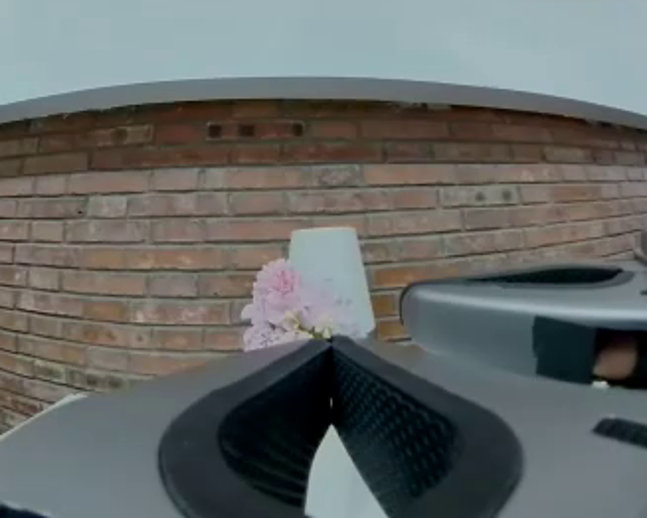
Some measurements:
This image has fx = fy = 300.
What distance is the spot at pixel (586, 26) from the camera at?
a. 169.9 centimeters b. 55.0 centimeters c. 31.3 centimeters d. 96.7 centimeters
b
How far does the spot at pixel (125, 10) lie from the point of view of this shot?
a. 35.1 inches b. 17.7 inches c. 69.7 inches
b
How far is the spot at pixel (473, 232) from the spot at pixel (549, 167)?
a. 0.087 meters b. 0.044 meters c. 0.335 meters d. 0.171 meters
c
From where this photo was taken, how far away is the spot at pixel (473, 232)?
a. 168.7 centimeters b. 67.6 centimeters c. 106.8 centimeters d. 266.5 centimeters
b
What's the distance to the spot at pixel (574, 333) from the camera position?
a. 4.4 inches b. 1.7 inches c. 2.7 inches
c
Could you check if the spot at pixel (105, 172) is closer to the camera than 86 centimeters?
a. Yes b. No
a
